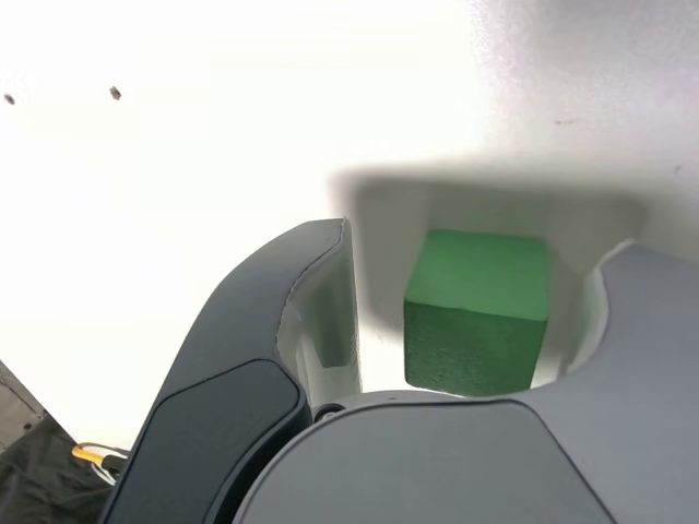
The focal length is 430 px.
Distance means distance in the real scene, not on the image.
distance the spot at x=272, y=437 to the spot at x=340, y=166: 103 mm
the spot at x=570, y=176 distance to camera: 125 mm
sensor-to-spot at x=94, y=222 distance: 209 mm
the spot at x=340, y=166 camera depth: 147 mm
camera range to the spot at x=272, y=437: 63 mm
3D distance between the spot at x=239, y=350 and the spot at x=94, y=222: 172 mm
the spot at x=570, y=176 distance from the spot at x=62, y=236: 240 mm
